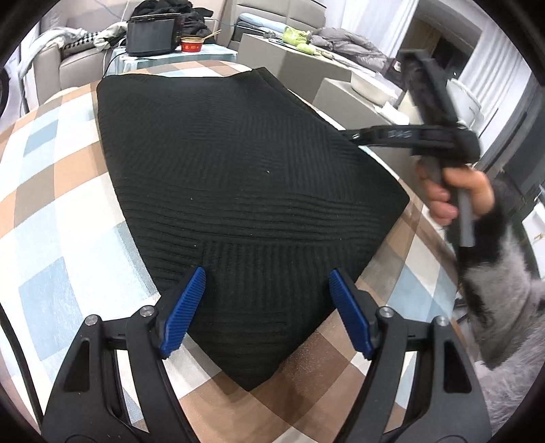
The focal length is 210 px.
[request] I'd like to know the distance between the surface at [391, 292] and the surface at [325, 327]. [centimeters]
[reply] 9.5 centimeters
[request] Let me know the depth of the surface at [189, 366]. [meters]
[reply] 0.106 meters
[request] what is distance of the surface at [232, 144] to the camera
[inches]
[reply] 8.2 inches
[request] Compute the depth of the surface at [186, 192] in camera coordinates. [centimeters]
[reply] 15.8 centimeters
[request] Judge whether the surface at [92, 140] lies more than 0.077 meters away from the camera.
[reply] yep
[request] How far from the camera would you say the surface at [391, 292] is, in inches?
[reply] 7.3 inches
